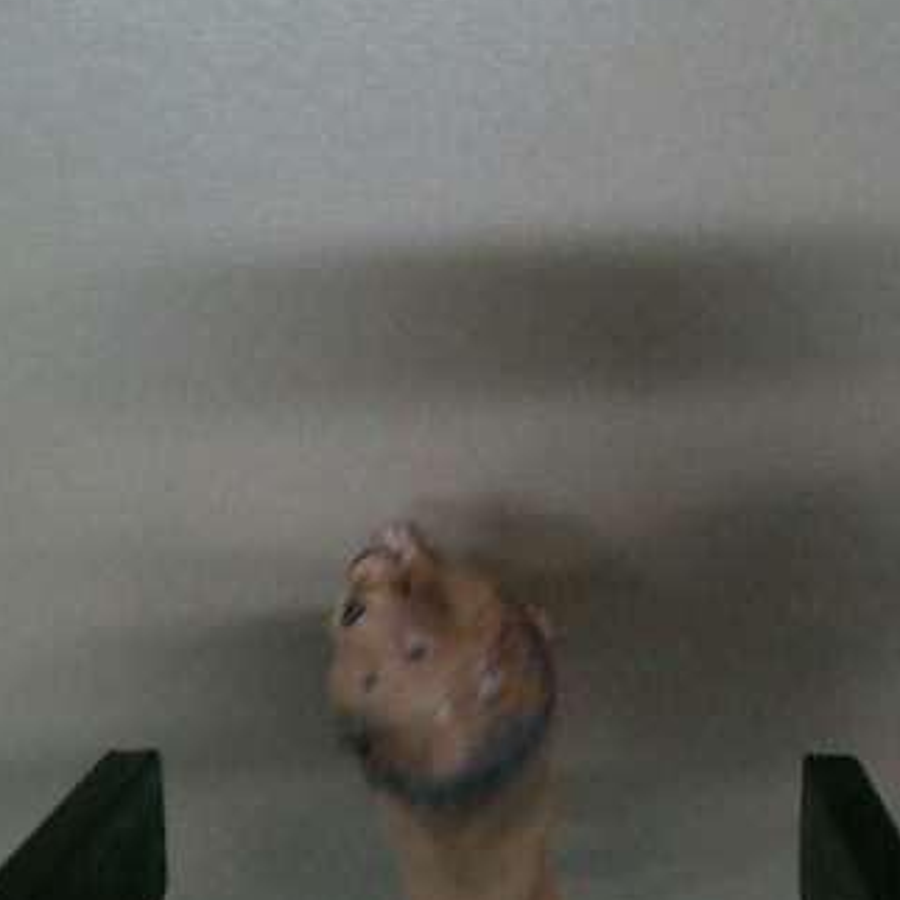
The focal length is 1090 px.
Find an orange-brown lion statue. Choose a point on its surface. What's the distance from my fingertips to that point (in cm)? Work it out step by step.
Where the fingertips would meet: pixel (485, 779), depth ≈ 16.4 cm
Orange-brown lion statue: pixel (451, 809), depth ≈ 16.6 cm
Ahead = object depth - fingertip depth = 16.6 - 16.4 = 0.2 cm
Right of the fingertips ≈ -0.5 cm
Down from the fingertips ≈ 0.5 cm
Distance = √(ahead² + right² + down²) = √(0.2² + (-0.5)² + 0.5²) = 0.7 cm
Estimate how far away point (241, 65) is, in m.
0.197
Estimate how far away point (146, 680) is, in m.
0.222
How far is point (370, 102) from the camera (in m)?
0.199
